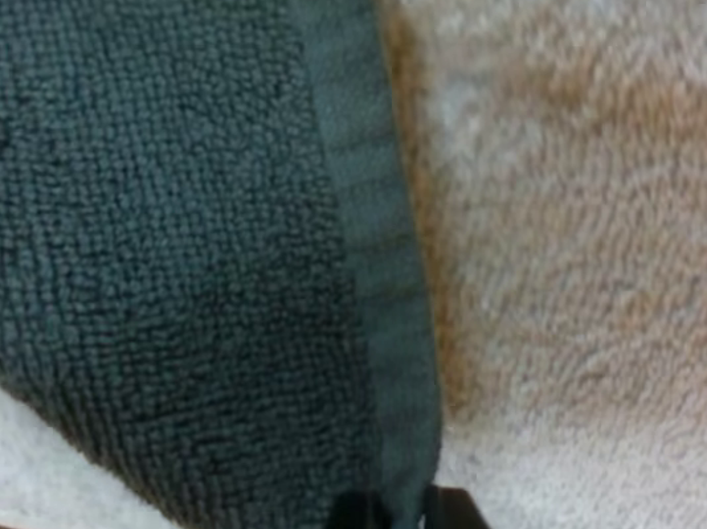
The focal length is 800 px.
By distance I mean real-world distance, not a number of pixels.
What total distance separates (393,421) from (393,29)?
2.72 inches

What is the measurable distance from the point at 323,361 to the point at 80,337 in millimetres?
43

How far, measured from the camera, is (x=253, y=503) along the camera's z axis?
14.9 cm

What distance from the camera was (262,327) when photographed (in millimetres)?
142

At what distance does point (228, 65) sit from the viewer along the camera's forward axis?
0.13 m

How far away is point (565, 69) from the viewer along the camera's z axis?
13.6cm

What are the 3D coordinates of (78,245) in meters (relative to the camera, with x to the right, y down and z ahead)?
(-0.047, -0.003, 0.139)

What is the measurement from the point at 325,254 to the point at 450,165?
0.03 meters

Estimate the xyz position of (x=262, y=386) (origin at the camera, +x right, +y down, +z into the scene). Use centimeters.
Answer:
(-1.6, 2.2, 14.5)

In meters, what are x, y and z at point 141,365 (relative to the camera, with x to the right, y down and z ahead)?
(-0.038, 0.018, 0.143)

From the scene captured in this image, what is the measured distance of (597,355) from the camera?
0.530 feet

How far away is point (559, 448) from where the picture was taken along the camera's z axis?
0.565ft

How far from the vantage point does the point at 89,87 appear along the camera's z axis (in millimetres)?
132

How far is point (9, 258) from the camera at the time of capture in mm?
139

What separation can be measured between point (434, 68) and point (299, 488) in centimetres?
7.9

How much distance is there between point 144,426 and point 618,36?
4.17 inches

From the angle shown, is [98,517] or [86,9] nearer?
[86,9]

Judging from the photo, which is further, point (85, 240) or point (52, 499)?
point (52, 499)

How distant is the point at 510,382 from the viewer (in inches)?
6.50

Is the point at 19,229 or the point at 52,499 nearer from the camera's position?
the point at 19,229

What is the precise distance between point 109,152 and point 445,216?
6.0cm
